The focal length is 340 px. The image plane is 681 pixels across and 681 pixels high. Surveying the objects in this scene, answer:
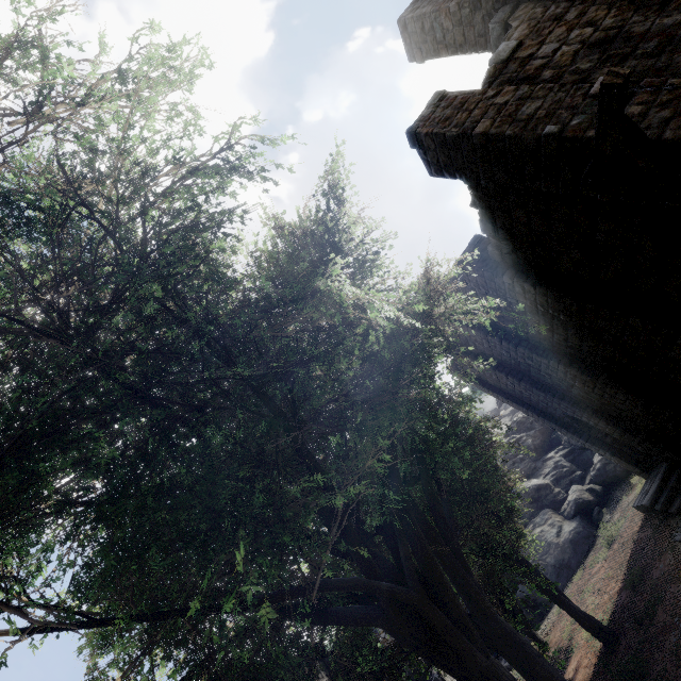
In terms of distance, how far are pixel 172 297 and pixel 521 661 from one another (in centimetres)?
631

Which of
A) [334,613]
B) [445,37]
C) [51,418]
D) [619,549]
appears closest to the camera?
[51,418]

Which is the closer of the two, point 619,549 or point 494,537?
point 494,537

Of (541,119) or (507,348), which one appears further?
(507,348)

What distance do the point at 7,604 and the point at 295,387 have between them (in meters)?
3.02

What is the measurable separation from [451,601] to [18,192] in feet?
20.3

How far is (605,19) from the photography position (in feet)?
22.6

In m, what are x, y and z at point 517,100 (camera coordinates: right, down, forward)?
(3.45, -4.67, 6.62)

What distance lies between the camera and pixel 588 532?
22844 millimetres

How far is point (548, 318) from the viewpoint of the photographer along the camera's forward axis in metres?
11.8

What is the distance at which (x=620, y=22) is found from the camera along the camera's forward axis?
21.9 ft

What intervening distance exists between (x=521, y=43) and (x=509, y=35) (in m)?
0.65

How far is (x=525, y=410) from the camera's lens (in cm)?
2183

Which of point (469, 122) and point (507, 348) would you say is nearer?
point (469, 122)

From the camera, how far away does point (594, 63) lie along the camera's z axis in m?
6.52

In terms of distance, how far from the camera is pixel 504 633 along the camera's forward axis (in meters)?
4.84

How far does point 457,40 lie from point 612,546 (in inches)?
959

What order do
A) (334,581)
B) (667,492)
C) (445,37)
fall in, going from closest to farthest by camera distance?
(334,581)
(445,37)
(667,492)

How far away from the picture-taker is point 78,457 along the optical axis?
109 inches

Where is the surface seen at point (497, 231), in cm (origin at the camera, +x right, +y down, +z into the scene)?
(441, -307, 957)

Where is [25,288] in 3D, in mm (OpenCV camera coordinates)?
(-2640, -432, 2850)

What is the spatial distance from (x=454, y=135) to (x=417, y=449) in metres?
6.50

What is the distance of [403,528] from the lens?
464 centimetres
